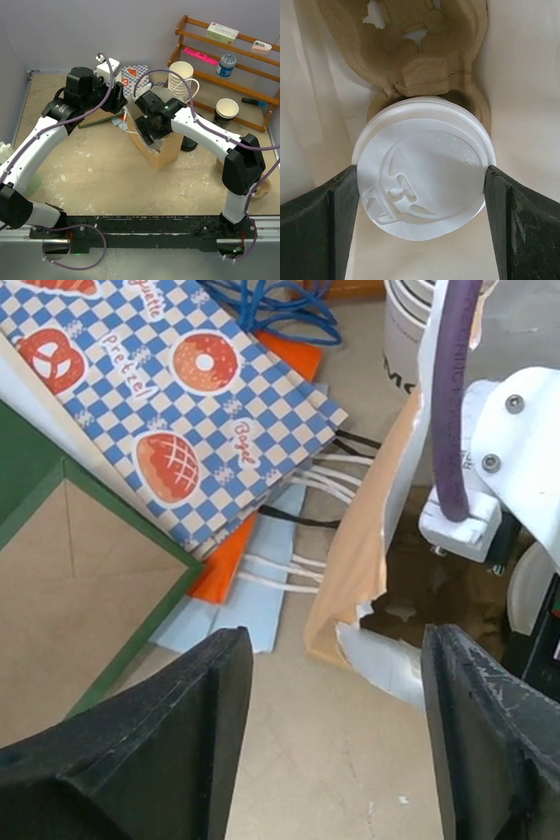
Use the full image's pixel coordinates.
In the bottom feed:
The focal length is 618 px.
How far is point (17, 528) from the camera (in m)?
0.355
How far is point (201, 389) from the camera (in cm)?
42.3
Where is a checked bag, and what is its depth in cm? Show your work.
Pixel: (156, 372)
Edges: (74, 419), (209, 293)
Size in the image = sqrt((209 - 74)^2 + (419 - 293)^2) = 185 px
Real size: about 13.0 cm
Depth = focal length * real size / size in the image = 618 * 13.0 / 185 = 43.4 cm
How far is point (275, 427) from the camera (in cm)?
41.8
